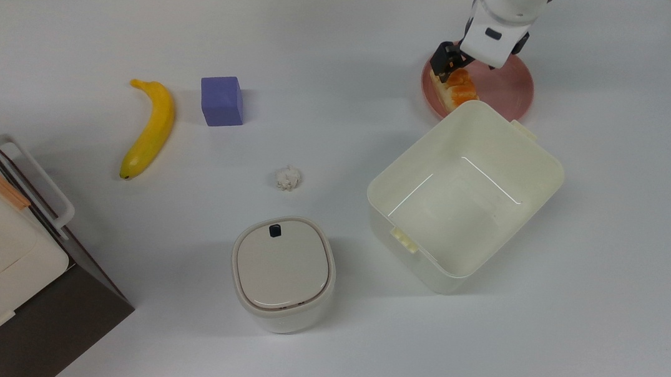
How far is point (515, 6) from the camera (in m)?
0.699
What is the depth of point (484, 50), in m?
0.741
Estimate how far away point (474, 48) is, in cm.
74.2
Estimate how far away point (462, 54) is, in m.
0.854
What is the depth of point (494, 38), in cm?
74.0
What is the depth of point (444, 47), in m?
0.845
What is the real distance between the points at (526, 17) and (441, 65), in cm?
17.3
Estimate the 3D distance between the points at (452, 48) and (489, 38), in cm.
10.9
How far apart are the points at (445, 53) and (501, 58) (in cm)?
12.1
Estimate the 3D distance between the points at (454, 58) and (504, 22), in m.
0.156
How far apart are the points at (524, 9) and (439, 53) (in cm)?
17.9
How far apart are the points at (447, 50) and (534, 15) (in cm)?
15.2
